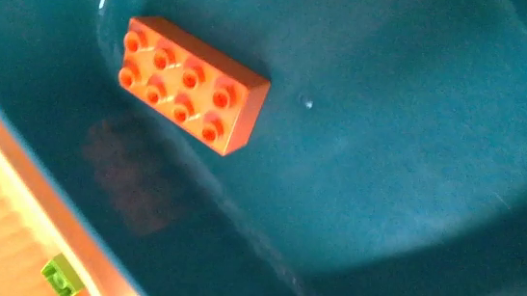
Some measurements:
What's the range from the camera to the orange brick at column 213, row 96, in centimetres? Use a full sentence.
The distance between the lens and the orange brick at column 213, row 96 is 15.2 cm.
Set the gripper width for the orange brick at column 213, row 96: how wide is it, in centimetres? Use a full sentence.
The true width of the orange brick at column 213, row 96 is 3.5 cm.
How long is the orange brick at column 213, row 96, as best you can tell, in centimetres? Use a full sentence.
In real life, the orange brick at column 213, row 96 is about 6.5 cm long.
